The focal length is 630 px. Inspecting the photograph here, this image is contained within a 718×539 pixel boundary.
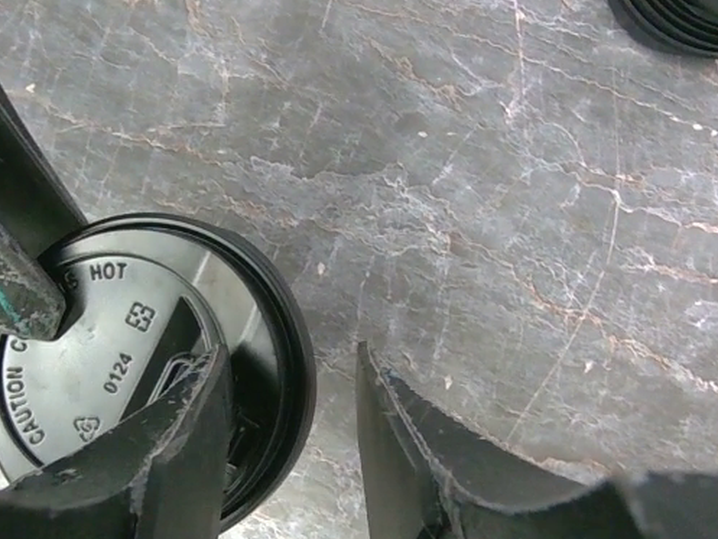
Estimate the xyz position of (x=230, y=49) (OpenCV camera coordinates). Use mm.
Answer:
(-61, -103, 292)

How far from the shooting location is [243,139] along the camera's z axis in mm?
286

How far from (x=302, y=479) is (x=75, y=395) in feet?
0.44

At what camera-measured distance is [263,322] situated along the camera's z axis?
6.06 inches

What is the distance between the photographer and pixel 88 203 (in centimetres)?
28.4

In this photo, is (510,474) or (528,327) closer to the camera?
(510,474)

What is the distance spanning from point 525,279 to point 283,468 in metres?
0.16

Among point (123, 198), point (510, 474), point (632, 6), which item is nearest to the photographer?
point (510, 474)

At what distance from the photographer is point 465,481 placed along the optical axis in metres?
0.07

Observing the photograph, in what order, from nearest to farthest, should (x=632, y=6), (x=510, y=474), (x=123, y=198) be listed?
1. (x=510, y=474)
2. (x=632, y=6)
3. (x=123, y=198)

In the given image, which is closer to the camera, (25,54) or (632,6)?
(632,6)

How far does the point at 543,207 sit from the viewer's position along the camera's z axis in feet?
0.91

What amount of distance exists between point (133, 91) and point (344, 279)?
13.5 cm

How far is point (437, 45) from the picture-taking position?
28.9 centimetres

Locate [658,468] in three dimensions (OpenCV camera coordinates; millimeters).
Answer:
(121, 81, 261)

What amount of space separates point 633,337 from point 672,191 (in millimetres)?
64

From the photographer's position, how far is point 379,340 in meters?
0.27

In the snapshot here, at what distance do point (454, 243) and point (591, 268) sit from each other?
0.190 feet

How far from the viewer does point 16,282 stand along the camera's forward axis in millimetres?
141

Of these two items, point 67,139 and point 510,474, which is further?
point 67,139

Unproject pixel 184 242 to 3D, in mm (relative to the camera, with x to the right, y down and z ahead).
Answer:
(-45, -7, 158)

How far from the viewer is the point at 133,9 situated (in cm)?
29.7

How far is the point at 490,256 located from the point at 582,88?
84 mm
